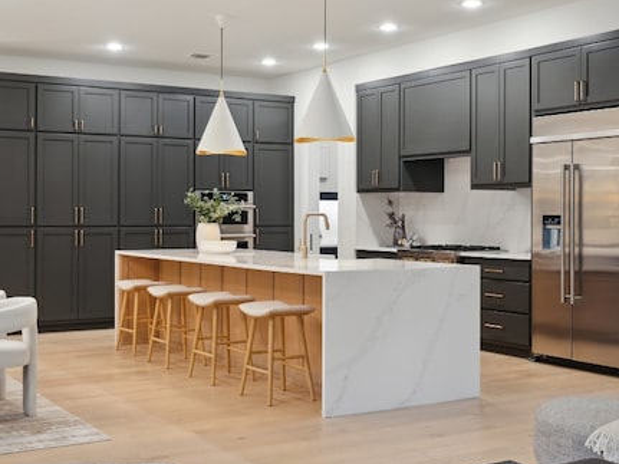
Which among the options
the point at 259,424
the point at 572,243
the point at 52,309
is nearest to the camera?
the point at 259,424

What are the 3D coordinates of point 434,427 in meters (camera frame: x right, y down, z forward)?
(0.67, 1.05, 4.77)

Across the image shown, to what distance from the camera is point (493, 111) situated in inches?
287

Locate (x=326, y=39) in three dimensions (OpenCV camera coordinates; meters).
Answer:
(0.16, -1.79, 8.16)

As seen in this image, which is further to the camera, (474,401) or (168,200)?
(168,200)

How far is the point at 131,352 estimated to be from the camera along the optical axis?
291 inches

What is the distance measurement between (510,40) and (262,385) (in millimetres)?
3518

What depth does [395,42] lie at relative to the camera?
827 cm

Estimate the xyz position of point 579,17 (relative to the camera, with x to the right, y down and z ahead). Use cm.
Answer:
(204, -162, 663)

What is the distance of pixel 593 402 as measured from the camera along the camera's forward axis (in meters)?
3.41

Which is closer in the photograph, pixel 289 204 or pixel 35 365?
pixel 35 365

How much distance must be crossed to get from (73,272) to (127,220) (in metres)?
0.75

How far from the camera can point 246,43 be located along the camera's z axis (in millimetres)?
8377

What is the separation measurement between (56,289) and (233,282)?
258 cm

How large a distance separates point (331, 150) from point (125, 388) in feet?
16.0

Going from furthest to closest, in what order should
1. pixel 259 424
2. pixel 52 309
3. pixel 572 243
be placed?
pixel 52 309
pixel 572 243
pixel 259 424

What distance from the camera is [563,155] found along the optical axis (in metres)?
6.61

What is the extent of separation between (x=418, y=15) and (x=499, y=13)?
645 millimetres

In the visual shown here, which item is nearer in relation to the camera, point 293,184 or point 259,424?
point 259,424

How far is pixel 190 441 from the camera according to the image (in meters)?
4.48

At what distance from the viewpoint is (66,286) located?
8.70 metres

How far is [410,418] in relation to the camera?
498 cm

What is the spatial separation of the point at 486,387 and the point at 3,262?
4.86 meters
